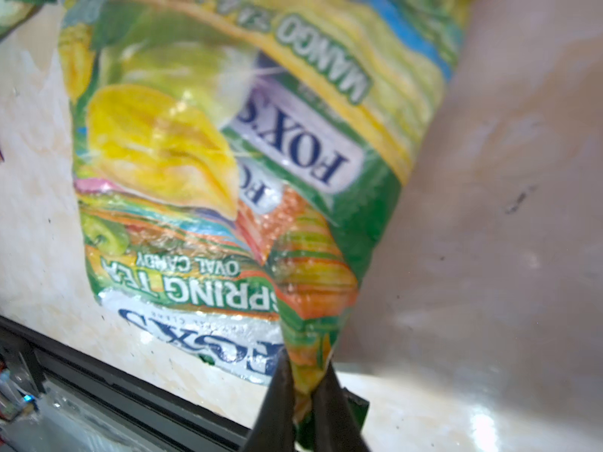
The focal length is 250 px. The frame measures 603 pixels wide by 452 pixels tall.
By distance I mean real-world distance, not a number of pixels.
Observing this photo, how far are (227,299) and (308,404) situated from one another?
0.121 feet

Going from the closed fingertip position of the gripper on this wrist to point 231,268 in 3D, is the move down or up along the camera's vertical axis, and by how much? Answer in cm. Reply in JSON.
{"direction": "up", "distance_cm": 3.4}

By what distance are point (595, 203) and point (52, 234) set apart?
29.2 centimetres

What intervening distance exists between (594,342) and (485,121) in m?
0.066

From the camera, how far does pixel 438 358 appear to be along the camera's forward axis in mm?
94

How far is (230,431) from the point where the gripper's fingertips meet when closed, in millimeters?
111

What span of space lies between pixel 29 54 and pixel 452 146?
0.219 meters

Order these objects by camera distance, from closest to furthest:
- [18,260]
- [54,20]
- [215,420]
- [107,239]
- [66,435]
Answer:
[107,239]
[54,20]
[215,420]
[18,260]
[66,435]

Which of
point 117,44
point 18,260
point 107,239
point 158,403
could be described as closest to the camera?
point 117,44

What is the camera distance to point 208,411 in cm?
17.4

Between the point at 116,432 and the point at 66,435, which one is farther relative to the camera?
the point at 66,435

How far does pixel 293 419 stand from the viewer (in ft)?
0.238

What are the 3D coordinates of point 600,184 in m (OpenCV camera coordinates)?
(0.073, -0.010, 0.061)

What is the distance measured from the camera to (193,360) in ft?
0.533

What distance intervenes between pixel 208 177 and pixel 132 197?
0.097 ft

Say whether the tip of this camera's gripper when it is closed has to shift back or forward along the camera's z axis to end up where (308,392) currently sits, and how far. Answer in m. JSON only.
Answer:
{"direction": "back", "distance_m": 0.024}

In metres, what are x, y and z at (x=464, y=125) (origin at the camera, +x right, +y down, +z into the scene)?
(0.045, -0.026, 0.069)

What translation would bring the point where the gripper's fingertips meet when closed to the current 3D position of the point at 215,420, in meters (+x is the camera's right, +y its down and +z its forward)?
(-0.056, 0.073, 0.076)

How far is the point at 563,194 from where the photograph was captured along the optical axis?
6.5 cm

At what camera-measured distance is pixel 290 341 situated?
0.070 m

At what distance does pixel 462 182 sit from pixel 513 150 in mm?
14

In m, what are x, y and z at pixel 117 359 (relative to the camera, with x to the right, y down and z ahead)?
(-0.149, 0.101, 0.211)

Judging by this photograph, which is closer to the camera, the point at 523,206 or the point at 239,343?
the point at 523,206

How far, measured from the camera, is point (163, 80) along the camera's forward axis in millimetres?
60

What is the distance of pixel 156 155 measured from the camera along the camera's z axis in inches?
2.66

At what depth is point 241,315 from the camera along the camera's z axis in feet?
0.276

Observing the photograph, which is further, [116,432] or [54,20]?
[116,432]
